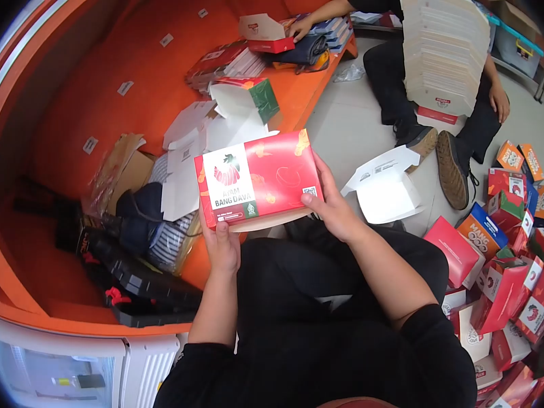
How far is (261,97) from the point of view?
469 mm

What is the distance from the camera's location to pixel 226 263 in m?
0.315

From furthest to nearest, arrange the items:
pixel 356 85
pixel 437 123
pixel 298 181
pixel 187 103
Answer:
pixel 187 103, pixel 356 85, pixel 437 123, pixel 298 181

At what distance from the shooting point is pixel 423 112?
0.624 m

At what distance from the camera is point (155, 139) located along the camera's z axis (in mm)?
914

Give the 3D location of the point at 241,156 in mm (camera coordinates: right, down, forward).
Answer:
(-43, -67, 291)

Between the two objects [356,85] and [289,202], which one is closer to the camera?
[289,202]

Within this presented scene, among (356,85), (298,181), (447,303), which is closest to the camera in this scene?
(298,181)

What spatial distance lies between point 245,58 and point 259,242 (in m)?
0.787

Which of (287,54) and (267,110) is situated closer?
(267,110)

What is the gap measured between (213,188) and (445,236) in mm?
542

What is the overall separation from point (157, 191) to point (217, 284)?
406mm

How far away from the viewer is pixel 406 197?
1.867ft

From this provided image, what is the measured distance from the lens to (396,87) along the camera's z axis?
625 mm

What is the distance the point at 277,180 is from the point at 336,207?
90 millimetres

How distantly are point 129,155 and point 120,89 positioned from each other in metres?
0.354

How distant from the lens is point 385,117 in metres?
0.700

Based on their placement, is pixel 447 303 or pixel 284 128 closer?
pixel 447 303

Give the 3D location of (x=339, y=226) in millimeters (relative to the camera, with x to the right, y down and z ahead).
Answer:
(93, 30, 278)

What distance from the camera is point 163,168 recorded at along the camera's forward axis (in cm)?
66.0

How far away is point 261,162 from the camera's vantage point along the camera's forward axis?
28.9 cm

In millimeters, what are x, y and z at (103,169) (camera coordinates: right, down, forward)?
(-730, -157, 686)

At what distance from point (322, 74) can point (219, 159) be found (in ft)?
2.120
